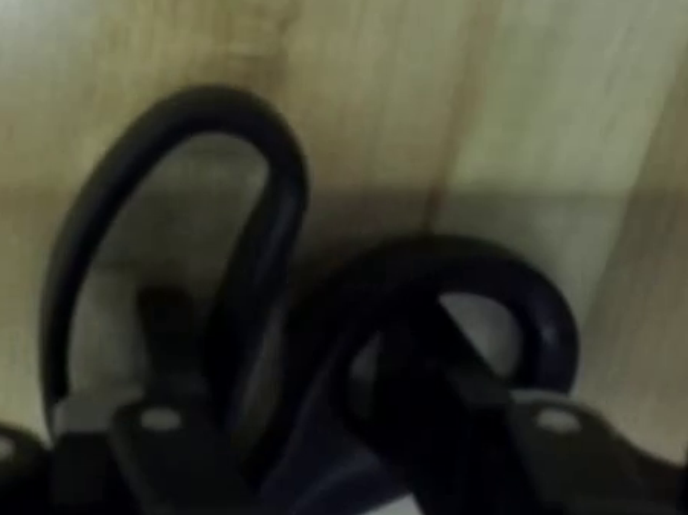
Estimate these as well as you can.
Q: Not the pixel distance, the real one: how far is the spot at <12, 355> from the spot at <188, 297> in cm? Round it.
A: 3 cm
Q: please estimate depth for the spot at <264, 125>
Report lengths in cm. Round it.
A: 15 cm
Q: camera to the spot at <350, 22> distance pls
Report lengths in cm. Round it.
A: 16 cm
